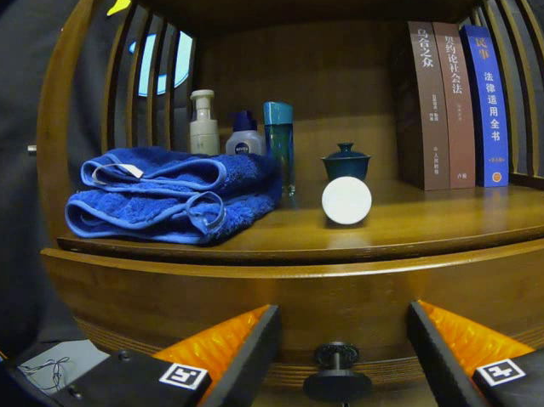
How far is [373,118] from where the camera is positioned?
44.7 centimetres

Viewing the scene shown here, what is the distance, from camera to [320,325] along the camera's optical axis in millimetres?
138

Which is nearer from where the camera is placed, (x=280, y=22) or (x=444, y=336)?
(x=444, y=336)

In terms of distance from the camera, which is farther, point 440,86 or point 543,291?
point 440,86

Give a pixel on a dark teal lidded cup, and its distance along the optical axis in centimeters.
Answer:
(346, 161), 36.2 centimeters

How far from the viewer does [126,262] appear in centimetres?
17.4

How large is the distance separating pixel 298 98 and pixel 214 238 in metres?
0.386

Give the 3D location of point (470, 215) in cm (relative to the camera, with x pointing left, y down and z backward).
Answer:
(-15.2, 1.2, -17.6)

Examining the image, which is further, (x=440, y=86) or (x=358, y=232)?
(x=440, y=86)

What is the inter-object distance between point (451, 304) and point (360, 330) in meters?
0.053

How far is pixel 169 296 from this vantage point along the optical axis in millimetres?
158

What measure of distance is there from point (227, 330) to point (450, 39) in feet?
1.372

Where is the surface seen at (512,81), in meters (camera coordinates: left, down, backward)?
(-0.318, -0.202, -0.242)

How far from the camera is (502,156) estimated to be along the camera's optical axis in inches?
10.36

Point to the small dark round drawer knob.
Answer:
(336,372)

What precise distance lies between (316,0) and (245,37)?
172 mm

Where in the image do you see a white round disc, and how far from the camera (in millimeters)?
(346, 200), 190 millimeters

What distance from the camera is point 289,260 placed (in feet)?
0.523

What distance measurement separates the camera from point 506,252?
11.2 cm

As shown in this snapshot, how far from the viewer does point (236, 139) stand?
40.4 centimetres
